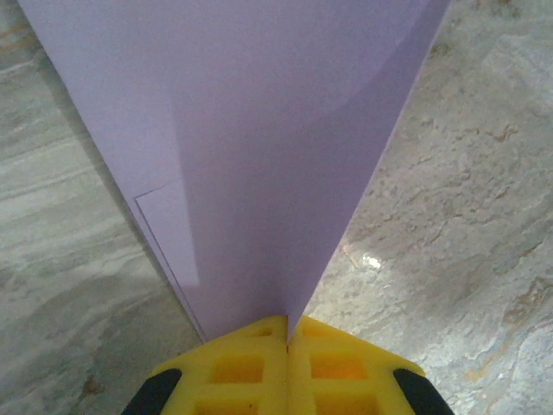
For the log: distance between the creased pale lilac paper sheet at (259, 130) and the spot at pixel (412, 279), in m? -> 0.070 meters
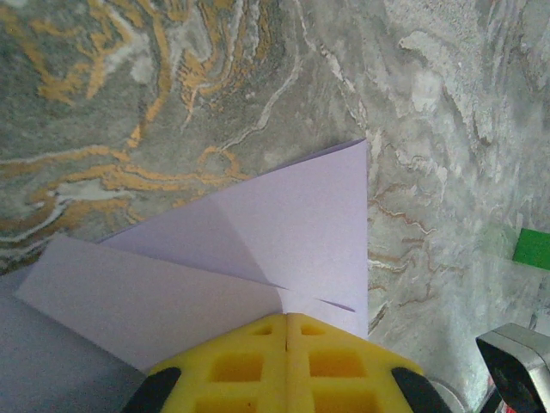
For the log: distance between the green block at (534, 249) and the spot at pixel (526, 207), in m? -> 0.037 meters
